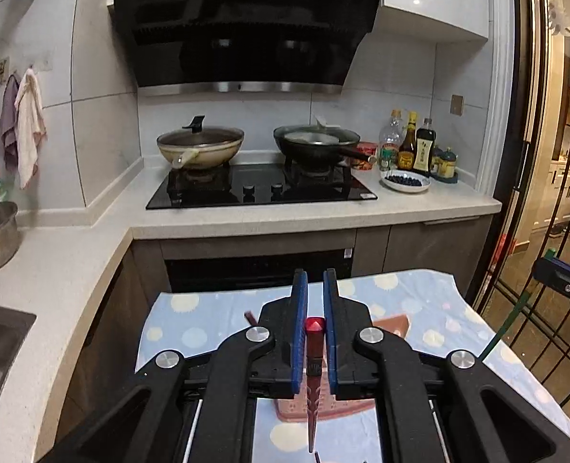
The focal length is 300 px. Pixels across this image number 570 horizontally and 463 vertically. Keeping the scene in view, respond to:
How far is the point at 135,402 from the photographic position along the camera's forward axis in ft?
0.154

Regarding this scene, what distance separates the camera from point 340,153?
35.65 inches

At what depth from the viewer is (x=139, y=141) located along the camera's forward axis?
3.853 ft

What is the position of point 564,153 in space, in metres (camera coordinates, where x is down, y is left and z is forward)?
(-0.707, -2.844, 1.901)

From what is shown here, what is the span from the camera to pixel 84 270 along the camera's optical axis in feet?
1.845

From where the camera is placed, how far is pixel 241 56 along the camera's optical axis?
0.990m

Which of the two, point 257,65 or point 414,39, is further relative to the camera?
point 414,39

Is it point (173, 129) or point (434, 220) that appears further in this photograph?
point (173, 129)

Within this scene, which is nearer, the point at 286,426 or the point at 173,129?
the point at 286,426

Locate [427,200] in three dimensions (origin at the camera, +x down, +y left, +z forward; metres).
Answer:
(-0.102, -0.505, 0.960)

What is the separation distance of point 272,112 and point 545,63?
1.166 meters

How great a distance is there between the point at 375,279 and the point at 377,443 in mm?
399

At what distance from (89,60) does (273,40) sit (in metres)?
0.676

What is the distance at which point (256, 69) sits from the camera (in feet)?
3.445

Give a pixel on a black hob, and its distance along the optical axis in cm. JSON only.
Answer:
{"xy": [262, 189], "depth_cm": 100.5}

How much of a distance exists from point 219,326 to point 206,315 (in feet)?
0.125

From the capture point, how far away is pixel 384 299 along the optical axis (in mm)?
608

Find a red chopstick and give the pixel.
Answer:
[314,361]

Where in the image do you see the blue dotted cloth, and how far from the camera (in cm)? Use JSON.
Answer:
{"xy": [415, 301], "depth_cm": 59.8}

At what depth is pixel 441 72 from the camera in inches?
46.33
